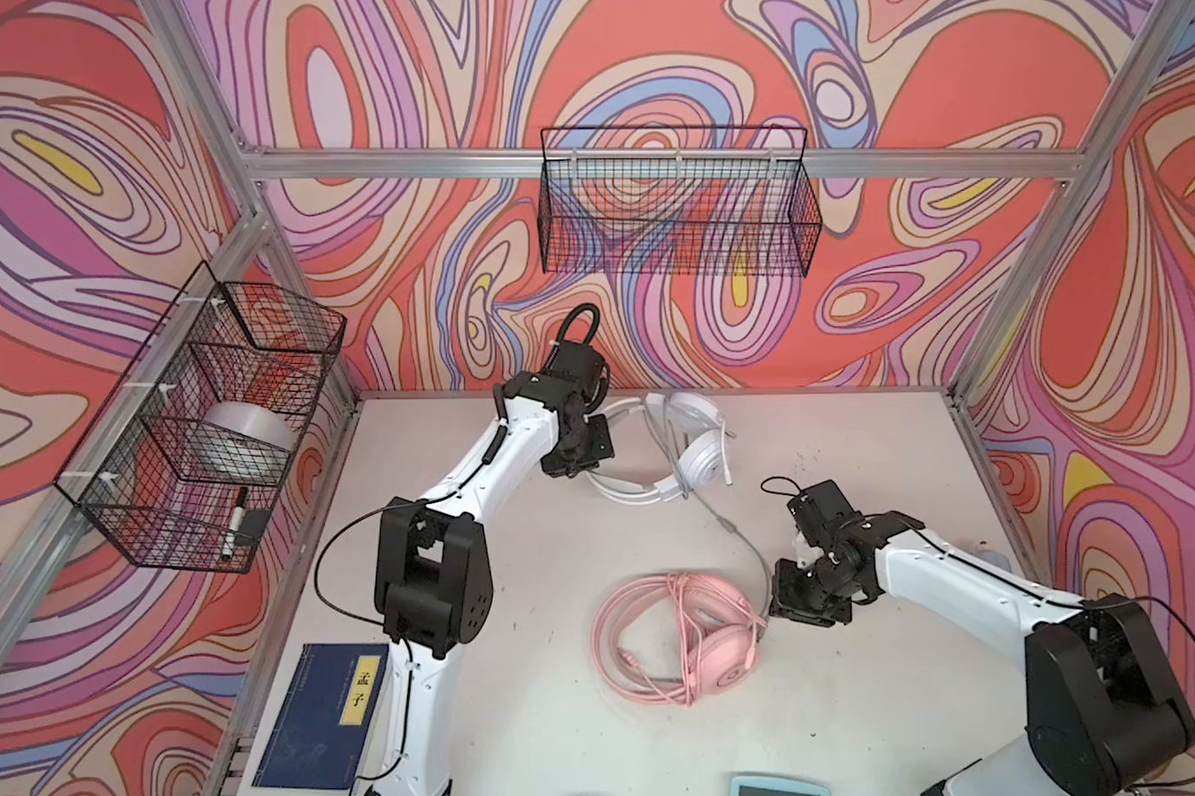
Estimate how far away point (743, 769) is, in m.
0.813
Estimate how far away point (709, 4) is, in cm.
81.0
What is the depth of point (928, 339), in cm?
121.6
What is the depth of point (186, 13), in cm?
78.5
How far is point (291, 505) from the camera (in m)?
1.071
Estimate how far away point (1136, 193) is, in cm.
85.9
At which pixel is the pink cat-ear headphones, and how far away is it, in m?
(720, 631), 0.828 m
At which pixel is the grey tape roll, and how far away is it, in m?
(254, 443), 0.713 m
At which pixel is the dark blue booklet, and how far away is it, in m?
(319, 726), 0.830 m
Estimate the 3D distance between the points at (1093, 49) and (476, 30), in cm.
80.8
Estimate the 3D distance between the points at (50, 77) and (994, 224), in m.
1.225
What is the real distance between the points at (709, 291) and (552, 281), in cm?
27.5
